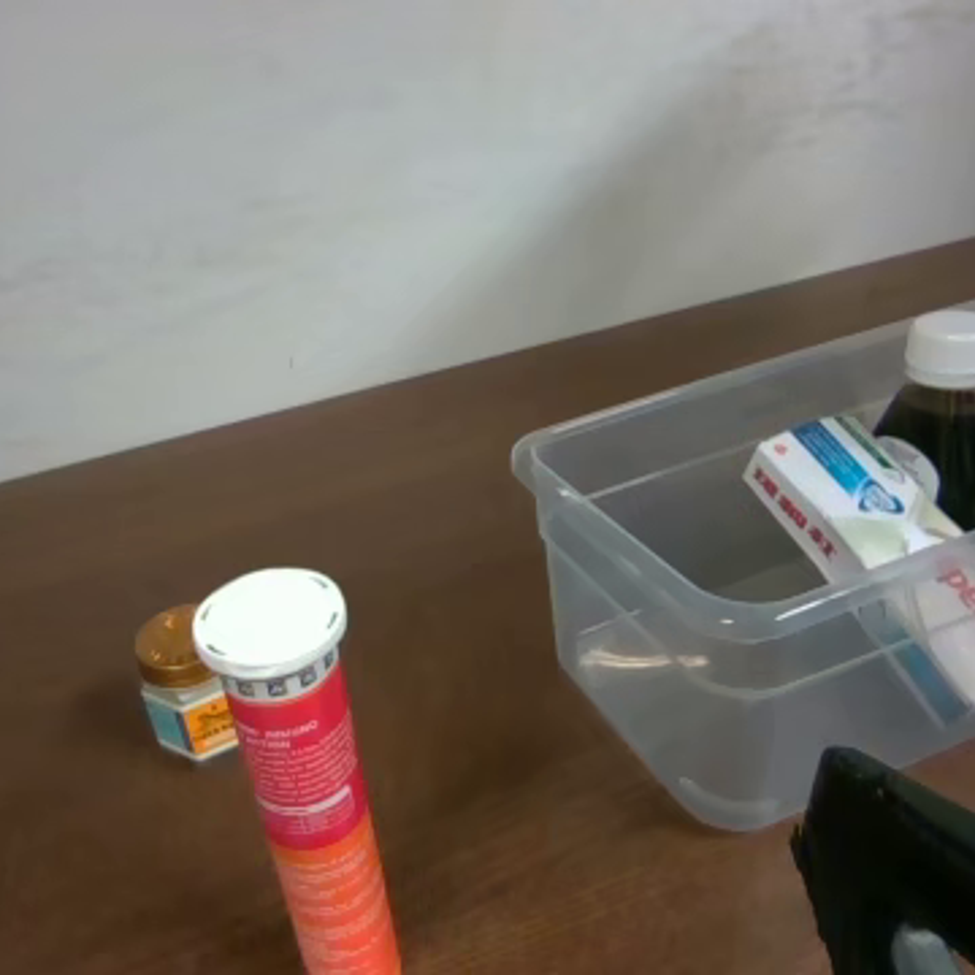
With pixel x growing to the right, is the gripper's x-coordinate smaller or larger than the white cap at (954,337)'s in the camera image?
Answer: Smaller
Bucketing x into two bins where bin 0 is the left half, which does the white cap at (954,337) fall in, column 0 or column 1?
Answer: Column 1
